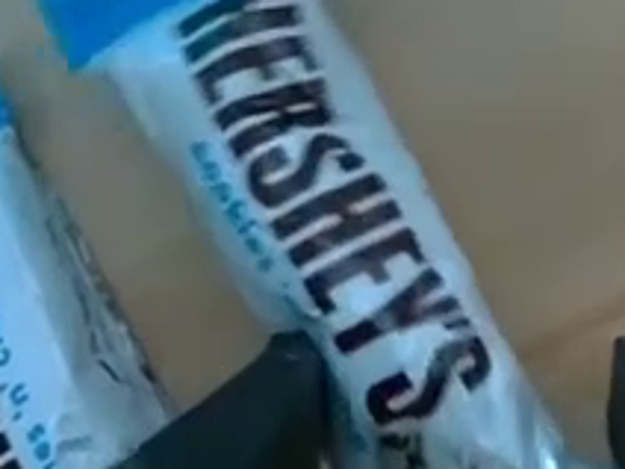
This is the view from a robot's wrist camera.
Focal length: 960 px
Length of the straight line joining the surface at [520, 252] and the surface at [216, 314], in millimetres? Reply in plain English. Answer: approx 38 mm
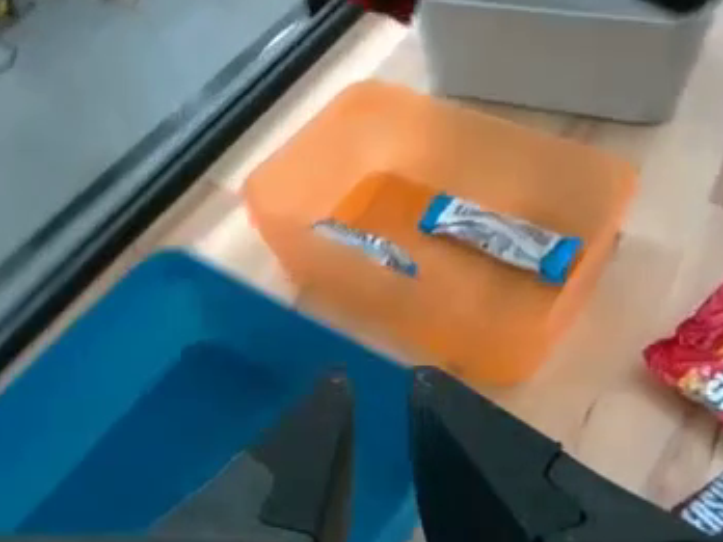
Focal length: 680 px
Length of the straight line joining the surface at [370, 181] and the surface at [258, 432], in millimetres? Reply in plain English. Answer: approx 193 mm
